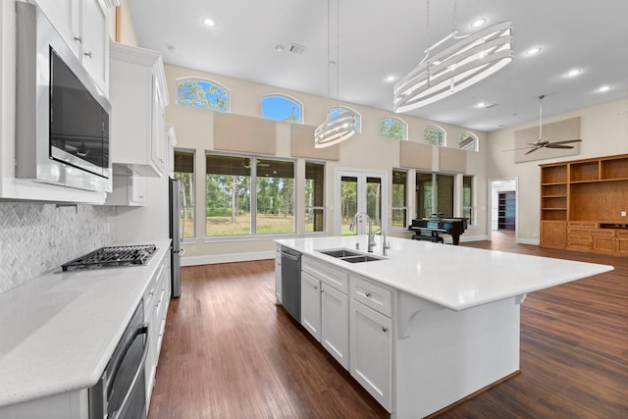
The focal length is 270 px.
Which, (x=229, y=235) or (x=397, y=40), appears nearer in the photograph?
(x=397, y=40)

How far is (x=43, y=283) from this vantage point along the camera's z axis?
4.90 feet

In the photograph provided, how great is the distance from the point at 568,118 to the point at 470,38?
30.0 ft

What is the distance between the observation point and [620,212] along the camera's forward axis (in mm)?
7062

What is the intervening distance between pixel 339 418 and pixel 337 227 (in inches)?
224

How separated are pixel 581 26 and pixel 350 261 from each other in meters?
5.26

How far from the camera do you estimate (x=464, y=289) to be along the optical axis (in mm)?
1375

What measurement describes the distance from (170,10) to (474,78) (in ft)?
13.7

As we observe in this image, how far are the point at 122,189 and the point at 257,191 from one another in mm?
3933

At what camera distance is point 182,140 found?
5.58m

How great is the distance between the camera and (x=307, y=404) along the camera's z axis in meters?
1.78

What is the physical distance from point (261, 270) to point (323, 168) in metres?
3.23

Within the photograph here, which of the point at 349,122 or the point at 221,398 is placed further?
the point at 349,122

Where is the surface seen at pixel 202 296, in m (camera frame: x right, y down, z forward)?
(-1.57, 1.23, 3.81)

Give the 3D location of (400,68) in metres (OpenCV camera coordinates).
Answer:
(1.76, -2.86, 5.49)

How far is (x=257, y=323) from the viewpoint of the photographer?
2.99m

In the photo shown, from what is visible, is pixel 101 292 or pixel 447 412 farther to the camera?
pixel 447 412

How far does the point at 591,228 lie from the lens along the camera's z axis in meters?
7.20

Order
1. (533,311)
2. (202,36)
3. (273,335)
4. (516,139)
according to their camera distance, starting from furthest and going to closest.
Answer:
1. (516,139)
2. (202,36)
3. (533,311)
4. (273,335)

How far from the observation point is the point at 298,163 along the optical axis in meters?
6.77

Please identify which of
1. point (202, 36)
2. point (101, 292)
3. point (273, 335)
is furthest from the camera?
point (202, 36)

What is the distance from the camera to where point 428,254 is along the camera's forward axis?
2.40 meters

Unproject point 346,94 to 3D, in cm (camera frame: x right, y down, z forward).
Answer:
(83, -289, 683)
